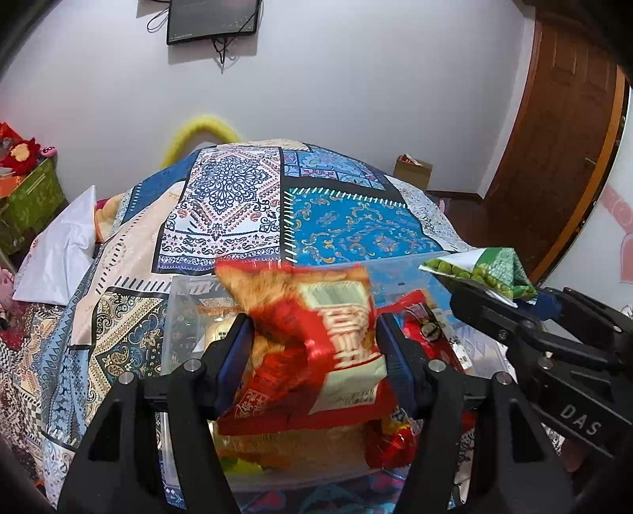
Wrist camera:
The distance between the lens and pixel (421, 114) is 117.6 centimetres.
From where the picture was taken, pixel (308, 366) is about 8.2 centimetres away.
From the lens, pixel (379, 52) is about 87.0 centimetres away.
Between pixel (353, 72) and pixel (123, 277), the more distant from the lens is pixel (353, 72).
